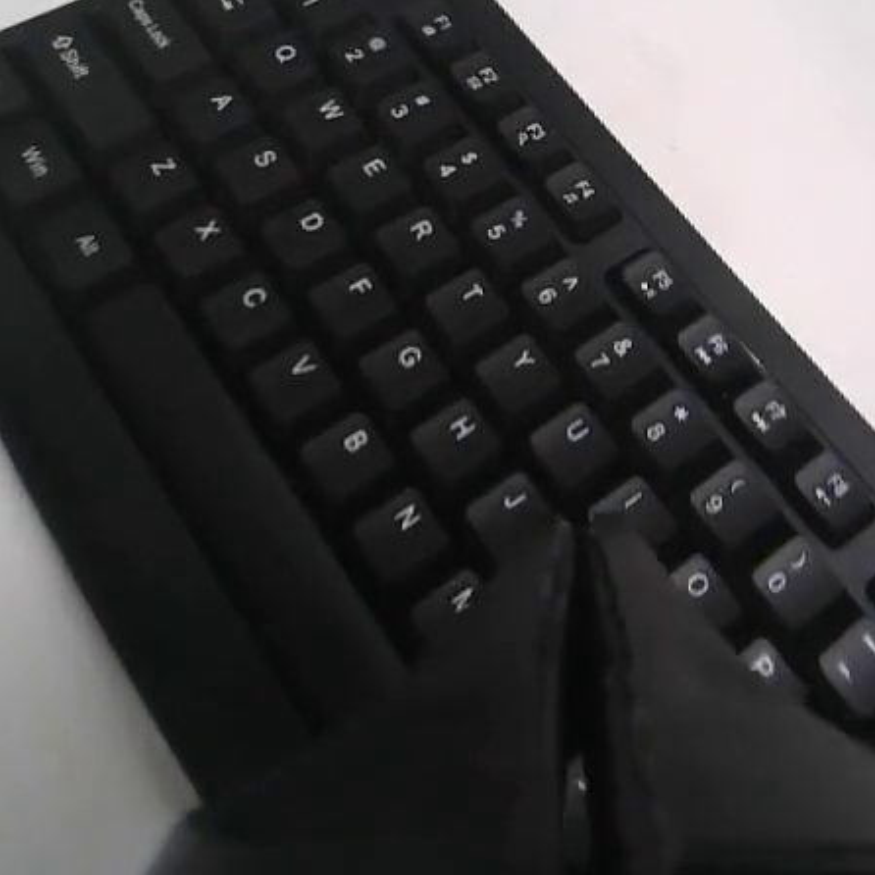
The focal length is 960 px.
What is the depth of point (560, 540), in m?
0.106
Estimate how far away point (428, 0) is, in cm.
24.5
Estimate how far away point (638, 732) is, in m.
0.068
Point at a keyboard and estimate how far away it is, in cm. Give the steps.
Pixel: (320, 307)
Endpoints: (197, 788), (752, 298)
Apparent size = √((752 − 197)² + (788 − 298)²) = 740 px
Physical size ≈ 14.8 cm
Depth = focal length × physical size ÷ apparent size = 960 × 14.8 ÷ 740 = 19.2 cm
